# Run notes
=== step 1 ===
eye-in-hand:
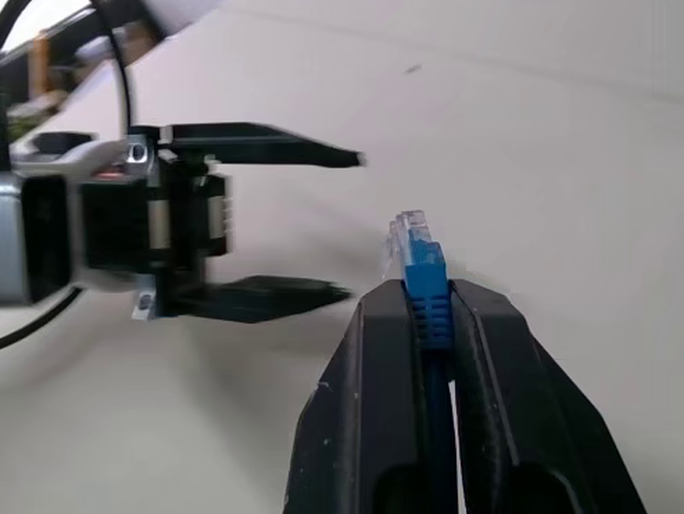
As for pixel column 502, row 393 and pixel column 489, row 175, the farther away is pixel column 489, row 175.
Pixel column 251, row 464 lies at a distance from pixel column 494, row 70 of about 0.265 metres.
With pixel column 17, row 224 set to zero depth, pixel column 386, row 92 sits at 0.182 metres.
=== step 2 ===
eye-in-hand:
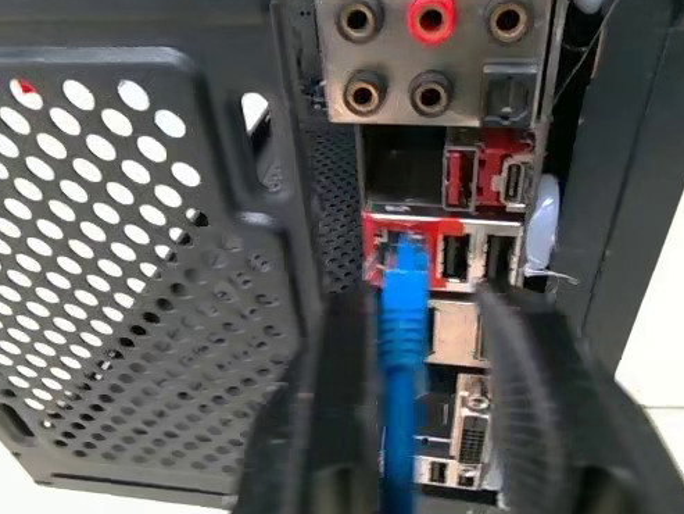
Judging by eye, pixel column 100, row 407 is 0.205 metres from the camera.
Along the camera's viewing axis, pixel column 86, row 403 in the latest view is 0.201 metres out.
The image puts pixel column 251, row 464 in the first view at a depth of 0.215 metres.
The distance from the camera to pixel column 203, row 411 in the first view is 0.243 metres.
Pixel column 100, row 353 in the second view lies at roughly 0.185 metres from the camera.
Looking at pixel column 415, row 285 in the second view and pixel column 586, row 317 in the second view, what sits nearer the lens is pixel column 415, row 285 in the second view.
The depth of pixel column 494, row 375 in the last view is 0.080 metres.
